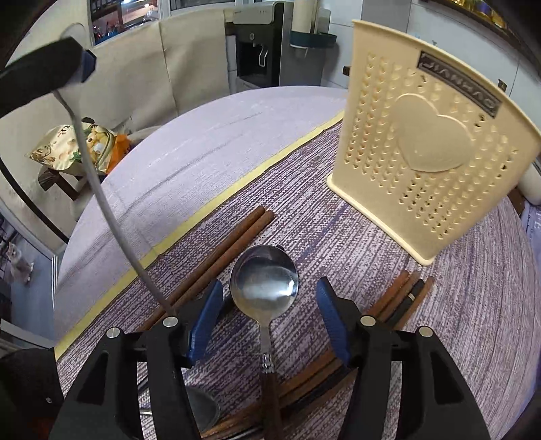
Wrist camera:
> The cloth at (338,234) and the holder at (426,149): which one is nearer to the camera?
holder
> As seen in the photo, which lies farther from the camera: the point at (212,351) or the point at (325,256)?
point at (325,256)
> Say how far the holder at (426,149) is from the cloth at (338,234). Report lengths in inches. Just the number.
3.9
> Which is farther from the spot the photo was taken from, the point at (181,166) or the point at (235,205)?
point at (181,166)
